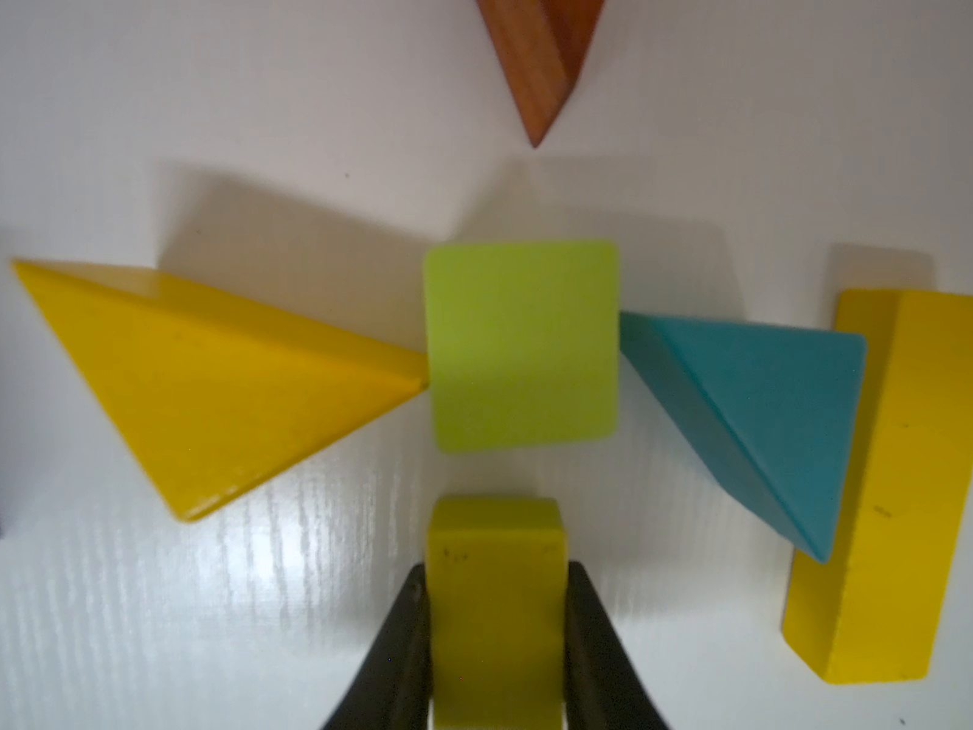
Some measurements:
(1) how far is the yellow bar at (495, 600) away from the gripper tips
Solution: Roughly 1.3 cm.
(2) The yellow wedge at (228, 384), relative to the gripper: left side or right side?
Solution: Left.
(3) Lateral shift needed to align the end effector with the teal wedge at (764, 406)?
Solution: Right by 5.0 cm.
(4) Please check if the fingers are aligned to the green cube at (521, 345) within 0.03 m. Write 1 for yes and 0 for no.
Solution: 0
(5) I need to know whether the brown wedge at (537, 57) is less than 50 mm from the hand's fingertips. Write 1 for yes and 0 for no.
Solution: 0
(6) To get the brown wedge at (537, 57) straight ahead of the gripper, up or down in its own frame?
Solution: Up.
